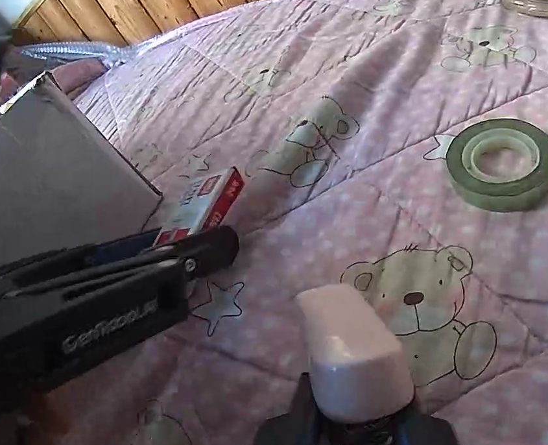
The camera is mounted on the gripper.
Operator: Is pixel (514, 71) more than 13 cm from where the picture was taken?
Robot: yes
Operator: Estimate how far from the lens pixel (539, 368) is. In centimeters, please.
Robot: ~9.9 cm
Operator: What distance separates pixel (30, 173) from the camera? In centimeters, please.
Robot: ~19.3 cm
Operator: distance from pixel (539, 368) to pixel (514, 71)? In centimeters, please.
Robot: ~17.0 cm
